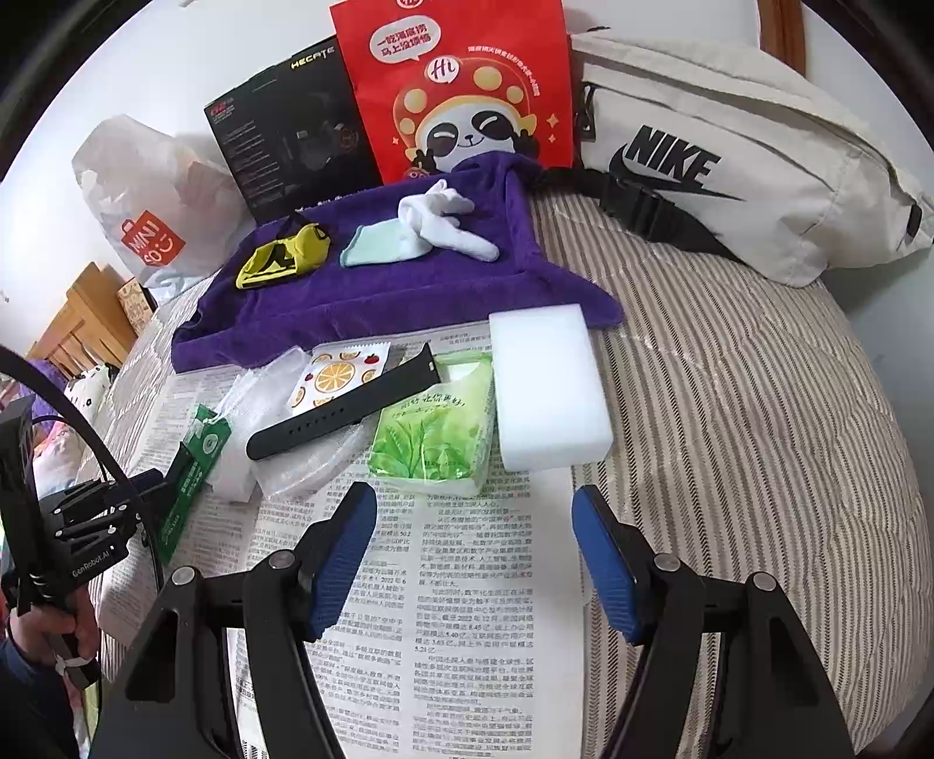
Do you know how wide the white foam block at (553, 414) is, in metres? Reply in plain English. Roughly 0.050m.
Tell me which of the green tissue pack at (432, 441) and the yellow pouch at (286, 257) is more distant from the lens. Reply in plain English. I think the yellow pouch.
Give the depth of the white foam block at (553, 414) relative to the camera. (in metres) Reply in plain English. Around 0.158m.
